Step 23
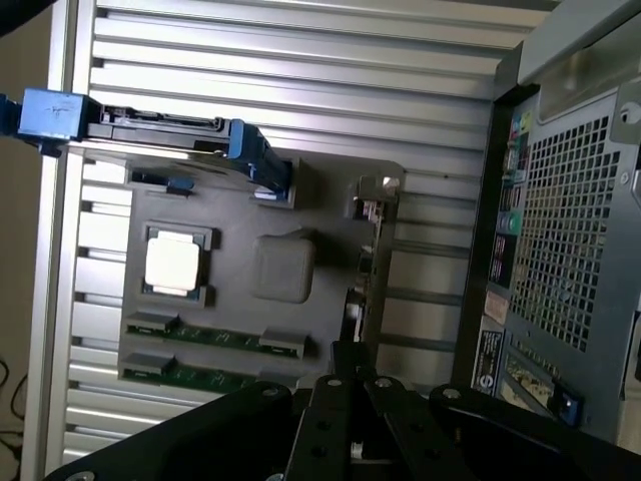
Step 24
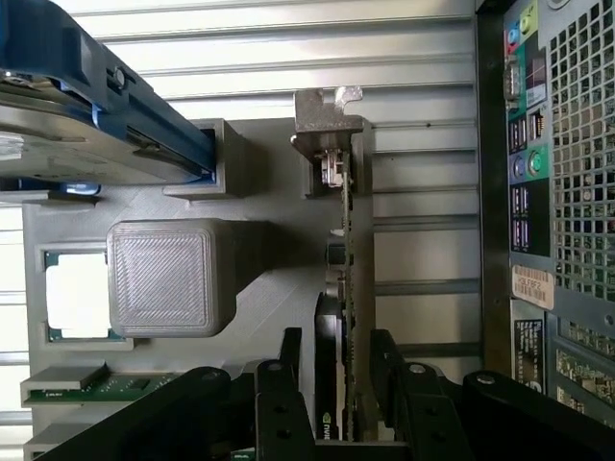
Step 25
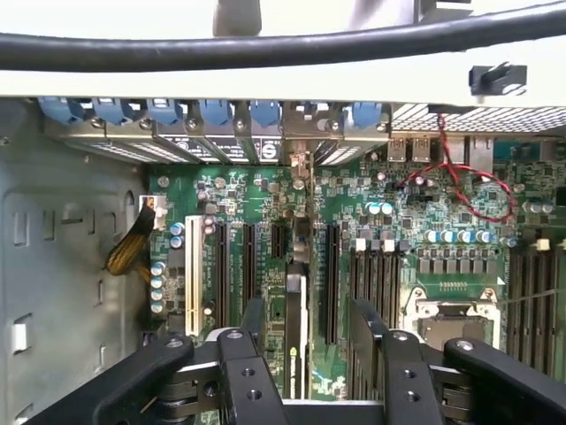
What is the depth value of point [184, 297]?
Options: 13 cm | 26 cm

26 cm

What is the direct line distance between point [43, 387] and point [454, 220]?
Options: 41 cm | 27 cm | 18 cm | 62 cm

27 cm

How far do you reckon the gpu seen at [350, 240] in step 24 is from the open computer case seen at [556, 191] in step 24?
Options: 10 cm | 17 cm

10 cm

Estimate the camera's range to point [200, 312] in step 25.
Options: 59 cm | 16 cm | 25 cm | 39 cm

25 cm

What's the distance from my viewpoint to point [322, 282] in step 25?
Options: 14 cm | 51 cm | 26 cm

26 cm

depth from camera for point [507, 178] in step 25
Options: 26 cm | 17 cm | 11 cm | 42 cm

26 cm

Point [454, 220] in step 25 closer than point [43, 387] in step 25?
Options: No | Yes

No

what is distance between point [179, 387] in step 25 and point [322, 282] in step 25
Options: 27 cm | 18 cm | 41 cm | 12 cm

18 cm

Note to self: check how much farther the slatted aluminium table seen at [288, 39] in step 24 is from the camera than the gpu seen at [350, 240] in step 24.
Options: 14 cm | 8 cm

8 cm

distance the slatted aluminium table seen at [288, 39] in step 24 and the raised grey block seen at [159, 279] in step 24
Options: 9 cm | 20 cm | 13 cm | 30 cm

20 cm

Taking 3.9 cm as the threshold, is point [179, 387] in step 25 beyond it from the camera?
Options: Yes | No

Yes

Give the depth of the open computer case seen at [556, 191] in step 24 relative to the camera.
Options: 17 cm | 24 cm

17 cm

